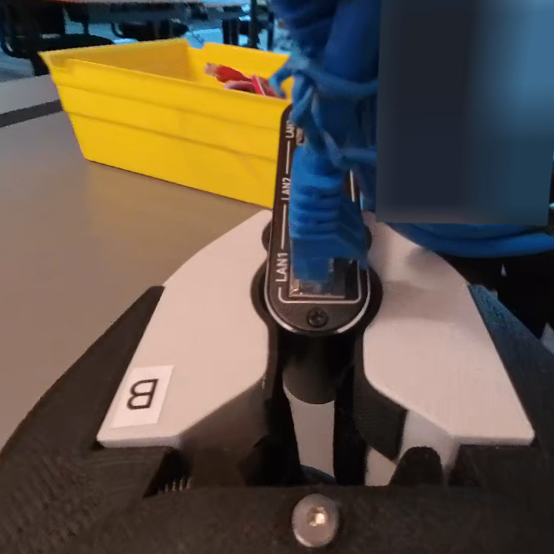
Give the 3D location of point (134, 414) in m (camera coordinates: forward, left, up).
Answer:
(0.071, 0.023, -0.022)

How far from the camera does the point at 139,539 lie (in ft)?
0.173

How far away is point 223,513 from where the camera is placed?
0.054 metres

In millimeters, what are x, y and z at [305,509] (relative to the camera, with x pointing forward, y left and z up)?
(53, -4, -29)

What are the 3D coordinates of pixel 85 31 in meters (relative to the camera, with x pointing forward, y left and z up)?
(2.724, 1.273, 1.678)

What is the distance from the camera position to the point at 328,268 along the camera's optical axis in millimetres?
85

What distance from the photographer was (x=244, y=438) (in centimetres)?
7.4

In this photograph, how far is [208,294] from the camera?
94mm

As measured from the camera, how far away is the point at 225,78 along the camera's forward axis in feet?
1.339

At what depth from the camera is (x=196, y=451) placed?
0.219ft

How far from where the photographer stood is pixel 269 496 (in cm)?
5.5

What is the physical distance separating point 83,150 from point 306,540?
0.452 meters

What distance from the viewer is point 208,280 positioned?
0.098 metres
